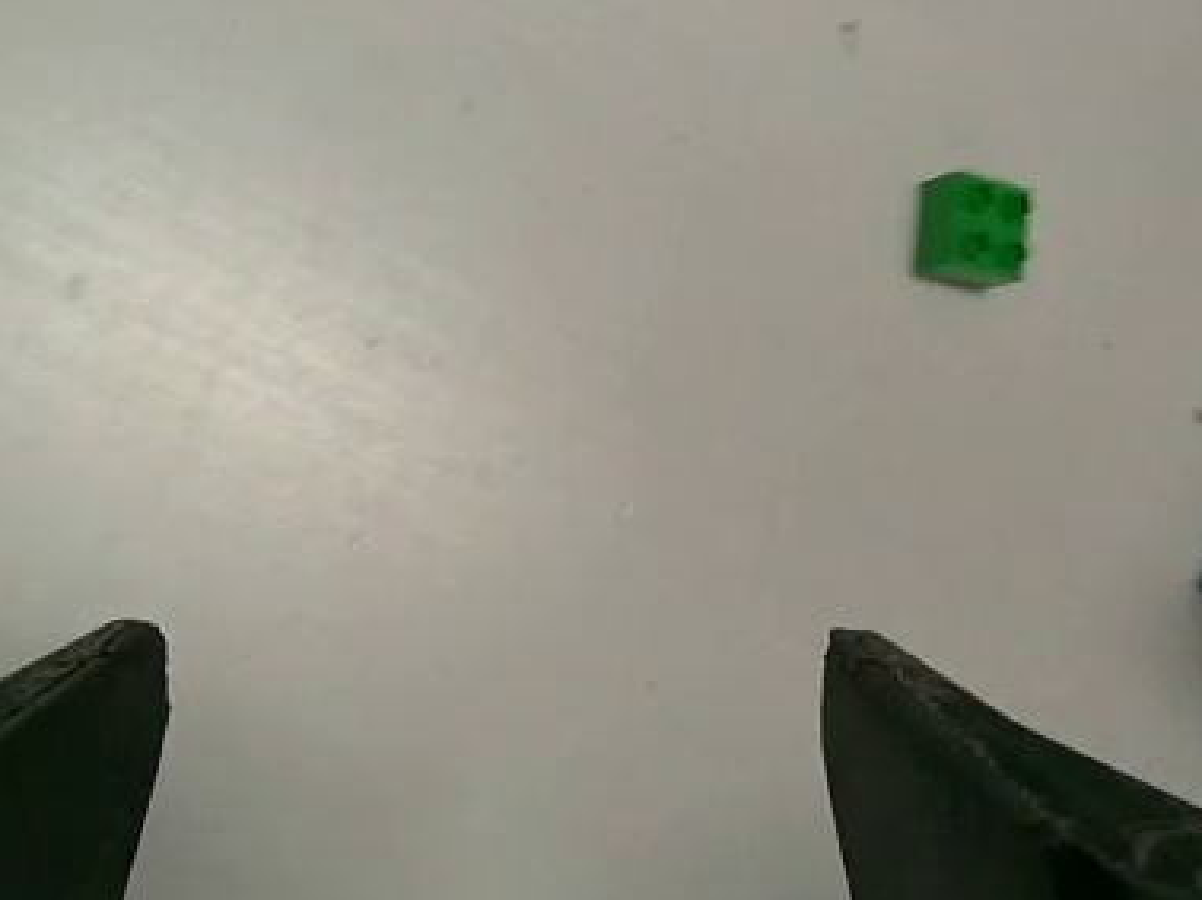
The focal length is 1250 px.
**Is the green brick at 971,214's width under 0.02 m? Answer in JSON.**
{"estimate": false}

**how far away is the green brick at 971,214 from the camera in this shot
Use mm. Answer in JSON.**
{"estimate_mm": 408}

